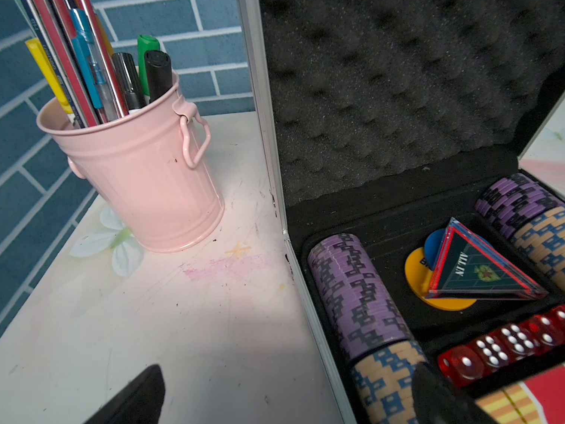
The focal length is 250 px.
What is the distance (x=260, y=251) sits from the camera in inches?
8.48

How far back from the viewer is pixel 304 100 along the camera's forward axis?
134mm

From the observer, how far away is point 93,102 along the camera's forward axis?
0.583ft

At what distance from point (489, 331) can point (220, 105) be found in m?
0.42

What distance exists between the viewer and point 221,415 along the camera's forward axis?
0.481ft

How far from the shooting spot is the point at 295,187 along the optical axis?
174 mm

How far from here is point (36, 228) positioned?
301 millimetres

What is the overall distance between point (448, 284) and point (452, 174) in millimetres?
82

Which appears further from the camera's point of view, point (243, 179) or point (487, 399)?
point (243, 179)

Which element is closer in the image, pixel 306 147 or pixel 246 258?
pixel 306 147

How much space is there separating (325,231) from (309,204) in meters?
0.02

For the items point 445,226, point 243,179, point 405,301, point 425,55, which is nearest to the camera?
point 425,55

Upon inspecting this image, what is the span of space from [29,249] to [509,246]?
0.46 meters

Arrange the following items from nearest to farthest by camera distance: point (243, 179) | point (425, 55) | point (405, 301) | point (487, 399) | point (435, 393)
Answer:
point (435, 393) → point (487, 399) → point (425, 55) → point (405, 301) → point (243, 179)

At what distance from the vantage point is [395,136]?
0.17 meters

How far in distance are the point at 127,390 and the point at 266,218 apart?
170 mm

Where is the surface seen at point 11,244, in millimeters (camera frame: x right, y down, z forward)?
(-290, 33, 277)

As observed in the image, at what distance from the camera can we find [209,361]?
16.6 centimetres

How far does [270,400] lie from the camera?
148mm

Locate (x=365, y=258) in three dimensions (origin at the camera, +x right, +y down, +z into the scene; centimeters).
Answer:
(5.0, 2.6, 14.9)

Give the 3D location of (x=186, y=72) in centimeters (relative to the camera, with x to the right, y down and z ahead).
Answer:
(-14.4, -19.8, 38.7)

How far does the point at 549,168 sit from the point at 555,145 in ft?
0.14

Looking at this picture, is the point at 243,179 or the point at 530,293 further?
the point at 243,179
